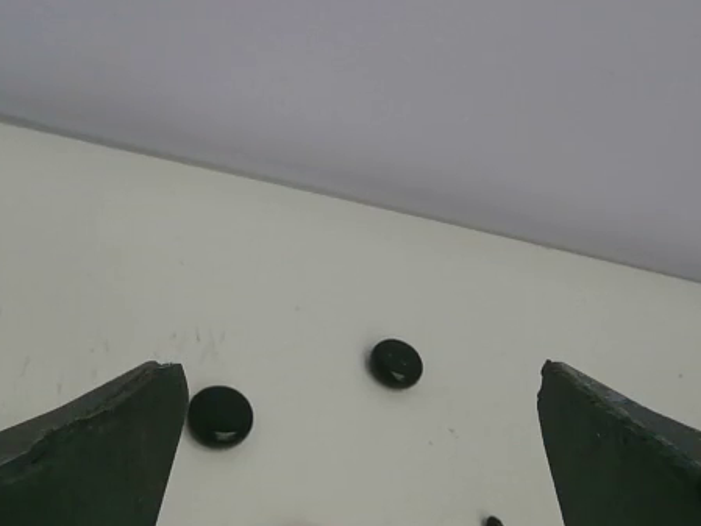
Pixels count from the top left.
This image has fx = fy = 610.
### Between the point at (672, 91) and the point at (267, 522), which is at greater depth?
The point at (672, 91).

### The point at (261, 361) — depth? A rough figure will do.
Approximately 503 millimetres.

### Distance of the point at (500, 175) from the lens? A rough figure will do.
Approximately 725 millimetres.

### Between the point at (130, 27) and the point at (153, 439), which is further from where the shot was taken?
The point at (130, 27).

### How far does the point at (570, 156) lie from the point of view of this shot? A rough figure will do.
Approximately 716 millimetres.

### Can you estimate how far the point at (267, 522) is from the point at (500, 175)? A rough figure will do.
Approximately 482 millimetres.

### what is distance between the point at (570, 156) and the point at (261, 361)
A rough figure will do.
Approximately 442 millimetres.

